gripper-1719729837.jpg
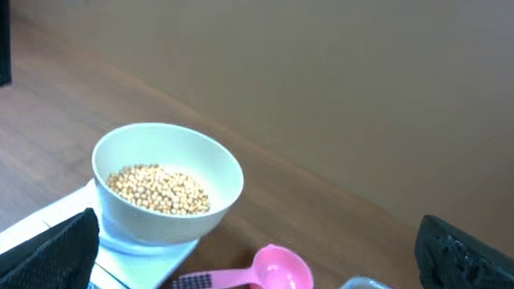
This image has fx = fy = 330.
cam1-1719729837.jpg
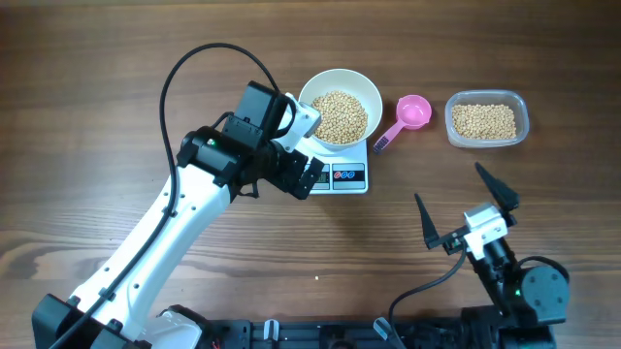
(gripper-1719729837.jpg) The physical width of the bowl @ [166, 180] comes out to 16 cm.
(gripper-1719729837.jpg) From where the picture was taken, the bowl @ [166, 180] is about 40 cm away.
